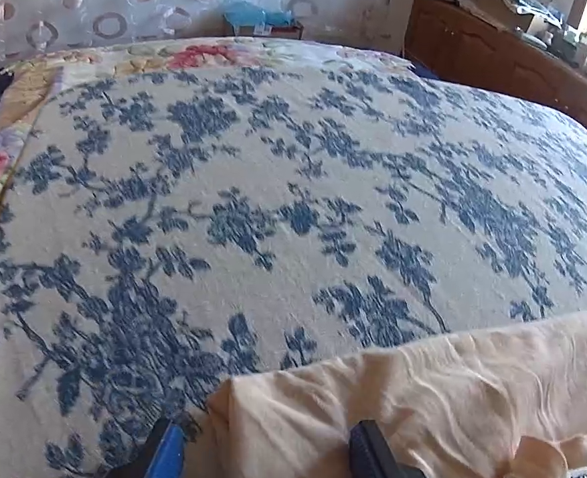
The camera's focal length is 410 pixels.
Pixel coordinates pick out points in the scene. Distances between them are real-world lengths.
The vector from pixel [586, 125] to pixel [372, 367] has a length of 62.7 inches.
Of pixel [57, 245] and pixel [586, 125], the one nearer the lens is pixel [57, 245].
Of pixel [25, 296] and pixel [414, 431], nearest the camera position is pixel [414, 431].
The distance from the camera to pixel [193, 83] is 12.8 inches.
